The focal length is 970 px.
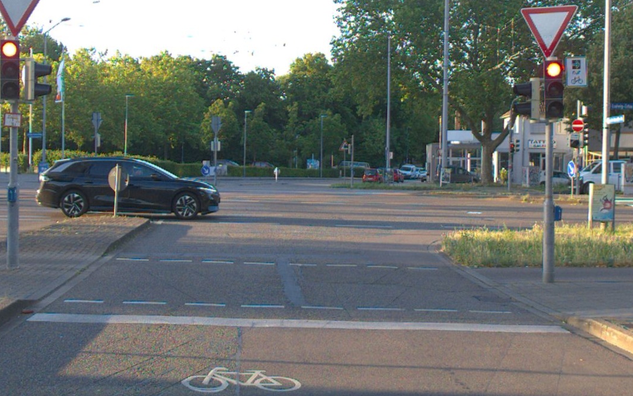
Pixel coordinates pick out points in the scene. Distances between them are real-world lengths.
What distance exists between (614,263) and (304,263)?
5.34 metres

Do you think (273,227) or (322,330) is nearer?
(322,330)

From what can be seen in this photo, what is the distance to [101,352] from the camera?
8.11 meters

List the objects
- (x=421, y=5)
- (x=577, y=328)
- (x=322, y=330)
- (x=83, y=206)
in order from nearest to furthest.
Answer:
1. (x=322, y=330)
2. (x=577, y=328)
3. (x=83, y=206)
4. (x=421, y=5)

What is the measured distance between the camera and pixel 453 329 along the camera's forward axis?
980 cm

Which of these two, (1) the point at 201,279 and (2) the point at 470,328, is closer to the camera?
(2) the point at 470,328

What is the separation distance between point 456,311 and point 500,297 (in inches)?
79.0

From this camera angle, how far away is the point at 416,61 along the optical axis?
63445mm

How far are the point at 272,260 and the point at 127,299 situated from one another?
496 cm

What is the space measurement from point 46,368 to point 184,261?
27.4 feet

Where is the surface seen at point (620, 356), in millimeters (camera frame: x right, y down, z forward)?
(2682, 1334, 8628)

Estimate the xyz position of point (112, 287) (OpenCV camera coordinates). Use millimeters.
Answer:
(-2632, 1100, 12413)

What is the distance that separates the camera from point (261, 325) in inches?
388

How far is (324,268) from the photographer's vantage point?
1544cm

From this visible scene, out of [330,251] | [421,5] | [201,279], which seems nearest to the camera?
[201,279]

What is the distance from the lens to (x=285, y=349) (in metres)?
8.62

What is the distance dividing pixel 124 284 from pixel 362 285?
10.7 ft

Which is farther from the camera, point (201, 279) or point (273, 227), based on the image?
point (273, 227)

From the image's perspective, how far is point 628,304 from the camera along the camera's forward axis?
11781mm

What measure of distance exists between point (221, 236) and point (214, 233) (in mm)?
784

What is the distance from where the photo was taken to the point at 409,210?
3111 cm

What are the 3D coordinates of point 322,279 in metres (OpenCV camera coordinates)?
(0.08, 1.12, 14.08)

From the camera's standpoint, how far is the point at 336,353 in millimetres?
8477
